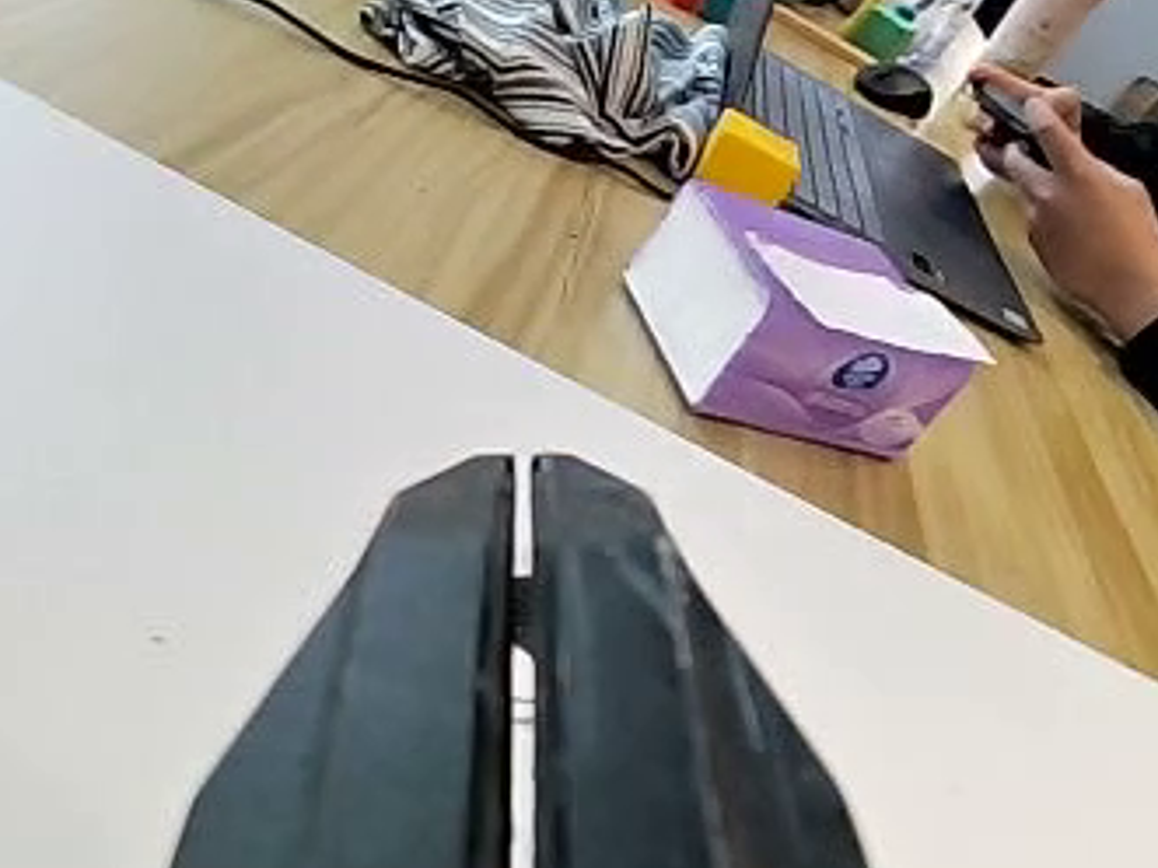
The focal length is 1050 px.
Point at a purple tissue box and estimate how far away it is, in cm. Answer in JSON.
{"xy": [788, 323], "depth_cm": 43.2}
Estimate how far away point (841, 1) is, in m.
1.268
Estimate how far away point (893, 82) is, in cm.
101.9
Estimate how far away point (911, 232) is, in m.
0.742
